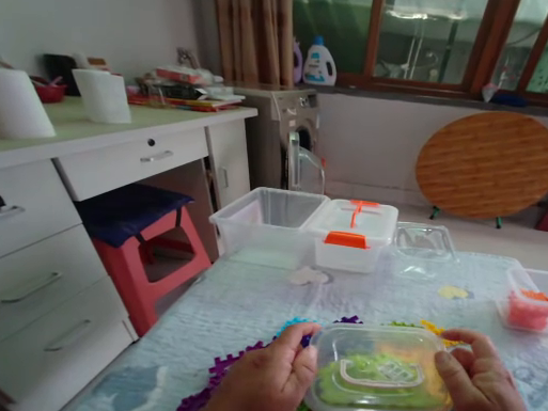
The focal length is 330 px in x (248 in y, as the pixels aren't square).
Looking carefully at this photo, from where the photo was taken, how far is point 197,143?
114.3 centimetres

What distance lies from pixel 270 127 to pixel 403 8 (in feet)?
3.916

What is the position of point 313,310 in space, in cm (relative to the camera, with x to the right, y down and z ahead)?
(6.0, 21.4, 48.8)

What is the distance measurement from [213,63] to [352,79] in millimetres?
792

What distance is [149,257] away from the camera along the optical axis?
4.869 feet

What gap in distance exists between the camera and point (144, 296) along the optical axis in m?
1.047

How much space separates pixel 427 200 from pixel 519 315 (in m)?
1.758

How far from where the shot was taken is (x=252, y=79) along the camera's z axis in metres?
2.057

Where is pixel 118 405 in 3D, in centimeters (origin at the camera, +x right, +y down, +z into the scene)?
(-16.0, 28.1, 36.6)

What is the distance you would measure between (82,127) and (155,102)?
1.507ft

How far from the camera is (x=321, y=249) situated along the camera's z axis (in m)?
0.609

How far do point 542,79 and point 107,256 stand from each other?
8.371 feet

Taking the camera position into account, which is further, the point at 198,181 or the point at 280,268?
the point at 198,181

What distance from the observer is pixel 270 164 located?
162.9 cm

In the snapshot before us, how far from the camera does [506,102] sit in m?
1.673

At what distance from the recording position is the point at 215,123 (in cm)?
120.7

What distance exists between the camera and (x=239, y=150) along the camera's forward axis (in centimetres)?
139.5

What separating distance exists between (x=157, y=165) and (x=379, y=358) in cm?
86.1

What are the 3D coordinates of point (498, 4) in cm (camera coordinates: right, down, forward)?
(108.0, -128.9, 154.9)
